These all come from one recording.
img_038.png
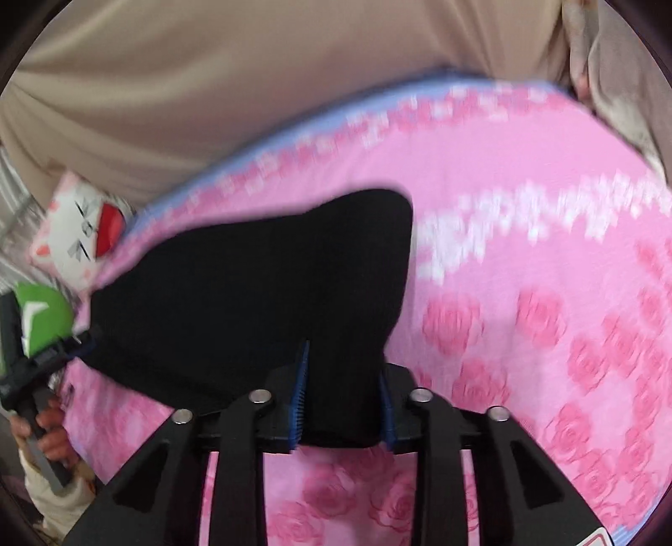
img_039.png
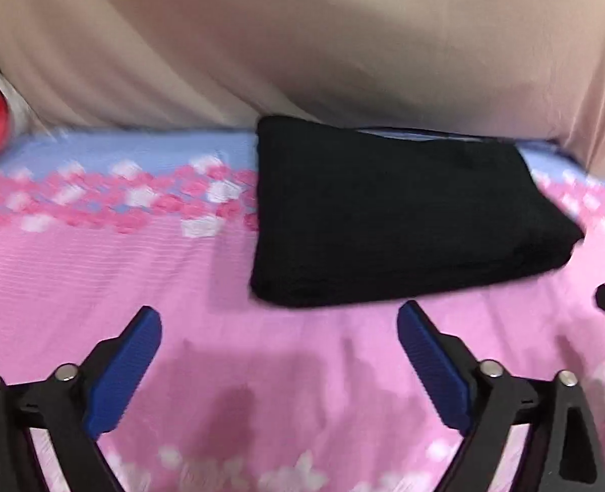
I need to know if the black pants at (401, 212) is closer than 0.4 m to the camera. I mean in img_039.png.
yep
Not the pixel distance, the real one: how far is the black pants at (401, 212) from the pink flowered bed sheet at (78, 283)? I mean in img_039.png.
0.25 m
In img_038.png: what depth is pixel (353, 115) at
0.39 m.
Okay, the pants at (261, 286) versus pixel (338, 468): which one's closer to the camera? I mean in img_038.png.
Pixel (338, 468) is closer.
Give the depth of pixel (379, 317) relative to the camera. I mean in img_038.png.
Maybe 0.14 m.
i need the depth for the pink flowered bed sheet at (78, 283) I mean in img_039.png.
Somewhere near 0.19 m.
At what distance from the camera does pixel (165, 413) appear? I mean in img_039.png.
0.14 m from the camera.
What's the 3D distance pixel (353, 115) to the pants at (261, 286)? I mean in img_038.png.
About 0.36 m.
